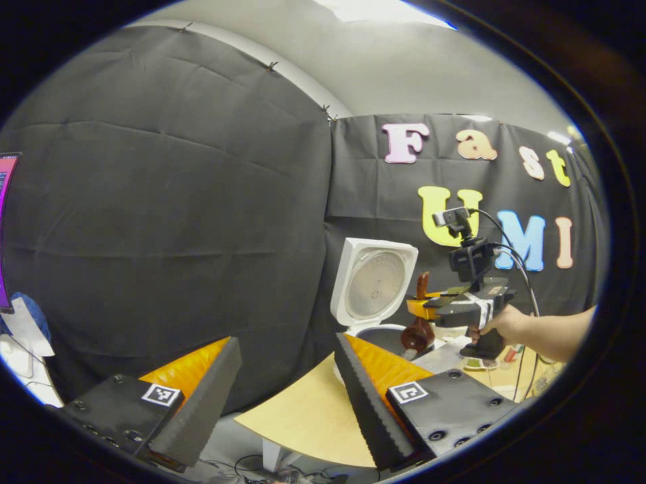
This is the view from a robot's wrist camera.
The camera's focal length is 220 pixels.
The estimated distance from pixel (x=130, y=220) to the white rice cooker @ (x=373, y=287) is 699 mm.
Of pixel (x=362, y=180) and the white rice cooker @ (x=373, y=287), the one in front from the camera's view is the white rice cooker @ (x=373, y=287).
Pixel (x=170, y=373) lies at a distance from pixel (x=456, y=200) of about 1221 mm.
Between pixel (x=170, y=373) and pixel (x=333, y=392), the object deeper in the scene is pixel (x=333, y=392).
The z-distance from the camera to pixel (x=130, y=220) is 397 mm.
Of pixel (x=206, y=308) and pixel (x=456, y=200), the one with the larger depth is pixel (x=456, y=200).
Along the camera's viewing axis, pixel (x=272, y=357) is 917 mm out.
